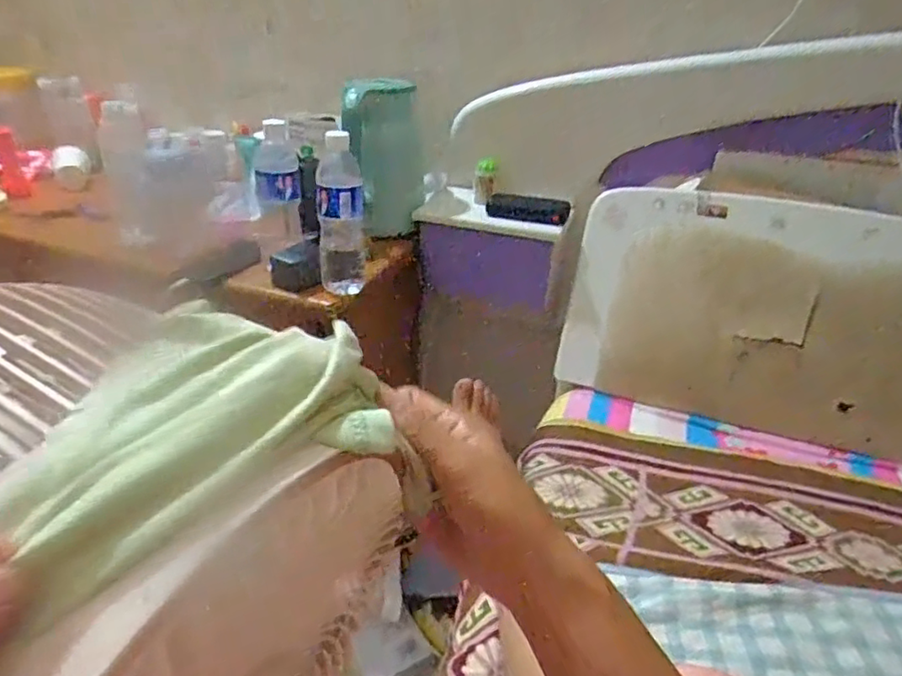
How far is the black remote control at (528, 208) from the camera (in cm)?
103.8
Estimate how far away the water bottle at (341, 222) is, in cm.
85.9
